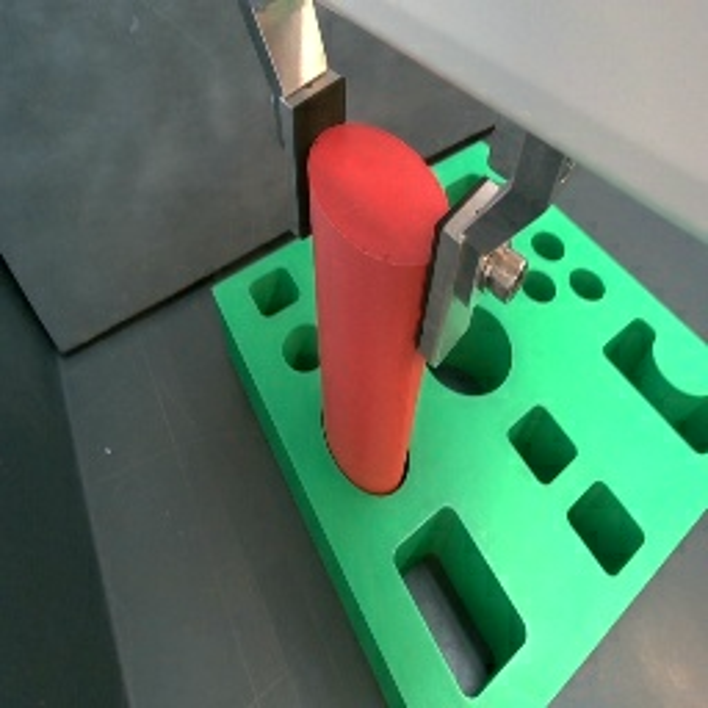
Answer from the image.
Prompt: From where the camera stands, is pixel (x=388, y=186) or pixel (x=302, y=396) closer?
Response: pixel (x=388, y=186)

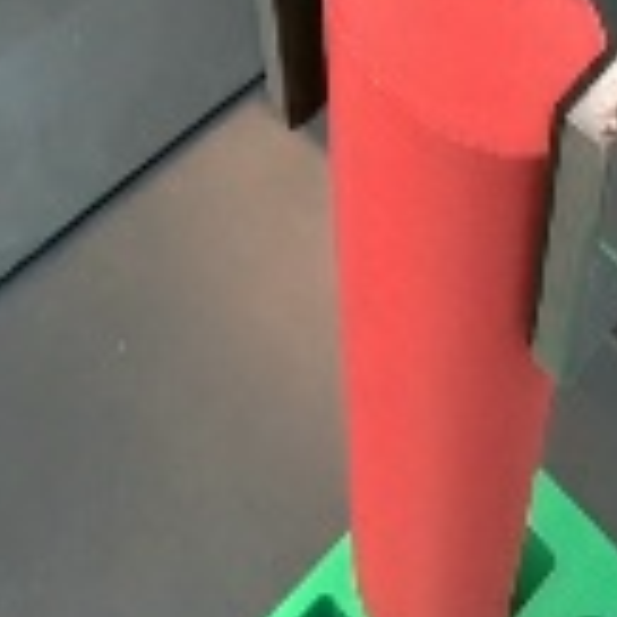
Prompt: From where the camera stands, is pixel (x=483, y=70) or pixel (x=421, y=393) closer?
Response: pixel (x=483, y=70)

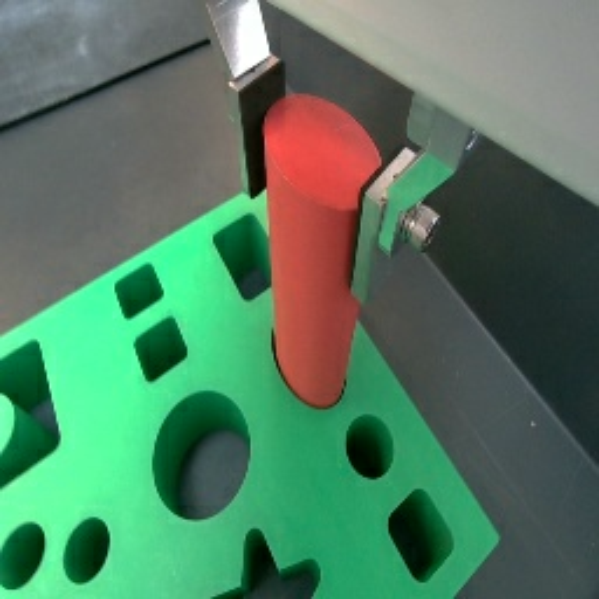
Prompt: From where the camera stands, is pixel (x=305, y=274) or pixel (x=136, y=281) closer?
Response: pixel (x=305, y=274)

